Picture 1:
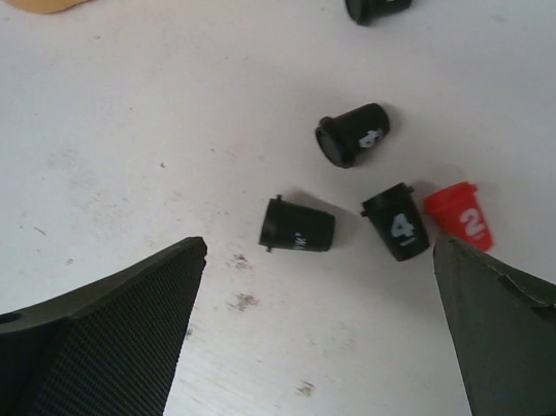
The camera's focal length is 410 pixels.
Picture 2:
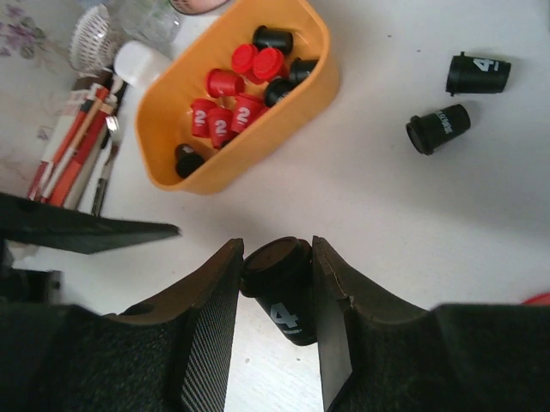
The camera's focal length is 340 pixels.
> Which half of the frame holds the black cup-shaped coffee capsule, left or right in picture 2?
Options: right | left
right
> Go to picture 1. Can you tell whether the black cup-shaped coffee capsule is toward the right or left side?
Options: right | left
right
